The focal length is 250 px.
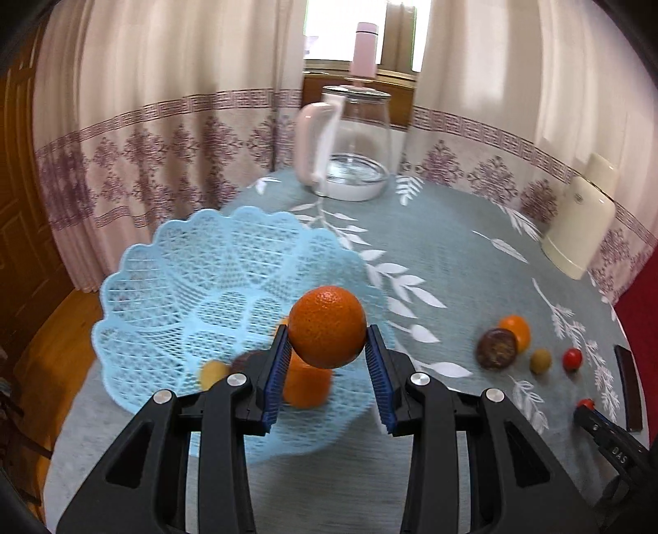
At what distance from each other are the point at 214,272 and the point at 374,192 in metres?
0.30

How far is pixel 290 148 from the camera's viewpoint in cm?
58.9

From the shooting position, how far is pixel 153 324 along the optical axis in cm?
16.8

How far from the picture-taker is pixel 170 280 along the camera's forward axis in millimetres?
198

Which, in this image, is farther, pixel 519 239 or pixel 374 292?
pixel 519 239

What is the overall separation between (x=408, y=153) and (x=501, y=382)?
19.64 inches

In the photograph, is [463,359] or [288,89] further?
[288,89]

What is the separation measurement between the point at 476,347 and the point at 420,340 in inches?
2.33

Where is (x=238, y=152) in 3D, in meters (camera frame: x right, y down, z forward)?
(-0.223, -0.299, 0.571)

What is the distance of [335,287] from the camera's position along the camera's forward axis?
11.8 cm

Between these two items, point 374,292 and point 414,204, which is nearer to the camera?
point 374,292

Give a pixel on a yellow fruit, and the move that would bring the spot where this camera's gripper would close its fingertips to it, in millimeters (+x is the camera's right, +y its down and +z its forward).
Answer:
(212, 372), offset (-76, 34, 16)

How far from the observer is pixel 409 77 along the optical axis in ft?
1.70

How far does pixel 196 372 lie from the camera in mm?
164

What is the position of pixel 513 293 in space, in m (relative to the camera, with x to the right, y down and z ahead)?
(0.251, 0.032, 0.271)

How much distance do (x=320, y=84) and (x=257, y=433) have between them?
0.66m

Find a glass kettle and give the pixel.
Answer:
(350, 144)

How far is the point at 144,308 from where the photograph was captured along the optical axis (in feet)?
0.55

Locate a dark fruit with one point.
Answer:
(242, 360)

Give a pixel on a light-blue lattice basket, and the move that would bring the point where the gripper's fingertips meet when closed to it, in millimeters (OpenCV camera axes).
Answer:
(185, 288), offset (-129, -17, 78)

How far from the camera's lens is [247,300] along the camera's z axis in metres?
0.23
